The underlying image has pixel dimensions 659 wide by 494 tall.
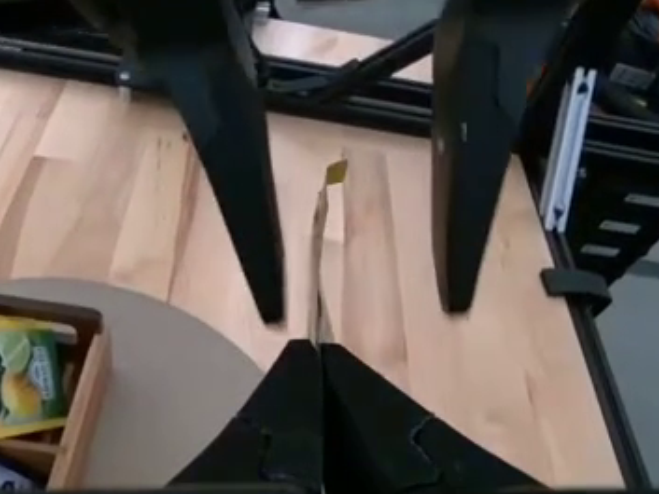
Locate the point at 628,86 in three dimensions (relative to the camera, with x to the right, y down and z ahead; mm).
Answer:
(772, -417, 1679)

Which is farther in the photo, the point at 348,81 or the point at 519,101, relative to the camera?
the point at 348,81

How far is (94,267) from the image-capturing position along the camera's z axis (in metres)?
0.446

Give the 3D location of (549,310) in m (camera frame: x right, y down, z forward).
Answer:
(0.185, 0.054, 0.533)

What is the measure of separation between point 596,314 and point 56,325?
1.481ft

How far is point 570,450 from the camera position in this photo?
445 mm

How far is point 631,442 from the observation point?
46.3 cm

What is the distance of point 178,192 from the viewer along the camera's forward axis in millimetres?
518

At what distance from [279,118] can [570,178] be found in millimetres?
288

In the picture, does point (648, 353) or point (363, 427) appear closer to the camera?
point (363, 427)

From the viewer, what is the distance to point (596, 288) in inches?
21.73

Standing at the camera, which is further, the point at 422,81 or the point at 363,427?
the point at 422,81

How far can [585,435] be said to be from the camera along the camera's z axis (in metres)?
0.457

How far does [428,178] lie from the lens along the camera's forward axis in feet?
2.014

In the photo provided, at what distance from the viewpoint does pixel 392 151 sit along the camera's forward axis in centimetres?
62.8

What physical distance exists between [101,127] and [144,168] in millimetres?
67

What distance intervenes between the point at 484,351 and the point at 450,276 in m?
0.387
